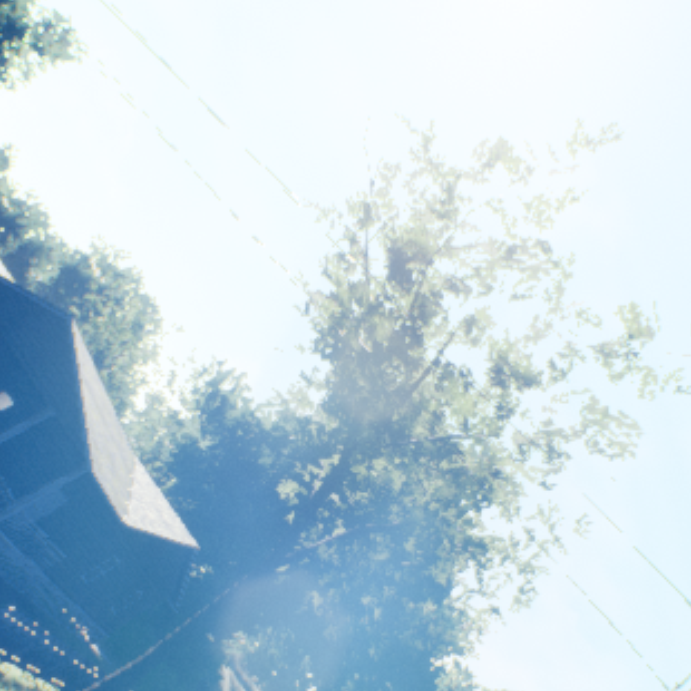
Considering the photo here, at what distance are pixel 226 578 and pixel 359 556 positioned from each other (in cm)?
2927

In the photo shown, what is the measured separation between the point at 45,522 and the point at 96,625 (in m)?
8.04

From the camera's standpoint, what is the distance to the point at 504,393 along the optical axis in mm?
19290

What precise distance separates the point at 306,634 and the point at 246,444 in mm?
16574

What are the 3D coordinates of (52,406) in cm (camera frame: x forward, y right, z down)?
(2364, -976, 219)

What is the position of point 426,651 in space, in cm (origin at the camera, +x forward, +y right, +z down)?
(5193, 633, 2389)

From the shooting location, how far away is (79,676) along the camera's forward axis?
20805mm

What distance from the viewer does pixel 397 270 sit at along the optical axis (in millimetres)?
21558

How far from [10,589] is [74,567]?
288cm

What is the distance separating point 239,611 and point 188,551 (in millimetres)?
19383

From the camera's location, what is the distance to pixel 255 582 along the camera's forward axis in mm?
20228

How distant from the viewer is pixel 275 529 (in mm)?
44738

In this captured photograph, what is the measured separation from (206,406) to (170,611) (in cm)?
1501

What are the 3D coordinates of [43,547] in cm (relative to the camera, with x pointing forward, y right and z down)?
(2410, -1068, 718)

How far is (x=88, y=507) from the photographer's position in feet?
87.9

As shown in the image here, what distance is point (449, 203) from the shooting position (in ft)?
64.6

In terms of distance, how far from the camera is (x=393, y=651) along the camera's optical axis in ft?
167

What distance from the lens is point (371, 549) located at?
22594mm
